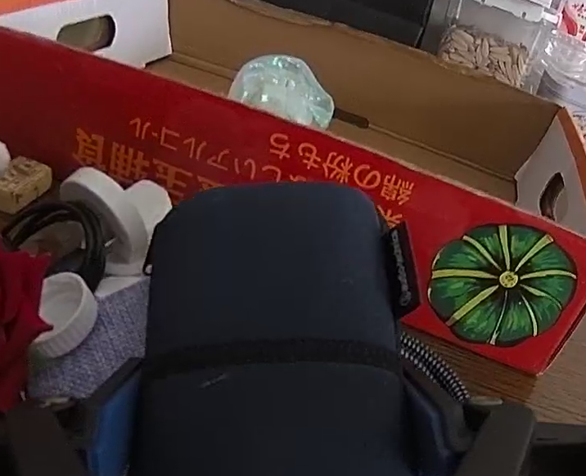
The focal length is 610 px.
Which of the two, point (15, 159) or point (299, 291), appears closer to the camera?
point (299, 291)

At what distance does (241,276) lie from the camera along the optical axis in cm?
13.8

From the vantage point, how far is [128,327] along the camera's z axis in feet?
0.603

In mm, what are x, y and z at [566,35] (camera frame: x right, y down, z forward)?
(301, -219, 592)

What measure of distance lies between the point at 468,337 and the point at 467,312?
13 mm

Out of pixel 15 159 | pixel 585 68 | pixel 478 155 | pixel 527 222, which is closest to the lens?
pixel 527 222

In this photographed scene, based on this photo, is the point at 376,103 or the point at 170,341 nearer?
the point at 170,341

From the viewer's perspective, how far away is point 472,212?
224 millimetres

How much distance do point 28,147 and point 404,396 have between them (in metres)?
0.235

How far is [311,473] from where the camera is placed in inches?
4.08

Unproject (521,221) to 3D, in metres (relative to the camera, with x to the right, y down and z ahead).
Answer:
(0.086, -0.006, 0.219)

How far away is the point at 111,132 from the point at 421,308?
0.507ft

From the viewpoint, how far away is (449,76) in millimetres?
418

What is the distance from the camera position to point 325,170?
23.6cm

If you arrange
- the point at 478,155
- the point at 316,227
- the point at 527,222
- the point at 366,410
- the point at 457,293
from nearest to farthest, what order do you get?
the point at 366,410, the point at 316,227, the point at 527,222, the point at 457,293, the point at 478,155

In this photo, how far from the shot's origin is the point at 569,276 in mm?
223

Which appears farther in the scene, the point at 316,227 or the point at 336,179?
the point at 336,179

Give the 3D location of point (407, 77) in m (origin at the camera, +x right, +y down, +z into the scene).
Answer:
(0.084, -0.117, 0.428)

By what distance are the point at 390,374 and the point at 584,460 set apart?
0.150 ft

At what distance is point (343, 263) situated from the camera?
14.0cm

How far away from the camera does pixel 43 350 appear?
6.56 inches

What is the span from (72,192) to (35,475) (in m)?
0.157

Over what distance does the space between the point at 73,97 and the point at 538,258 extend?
0.209 metres
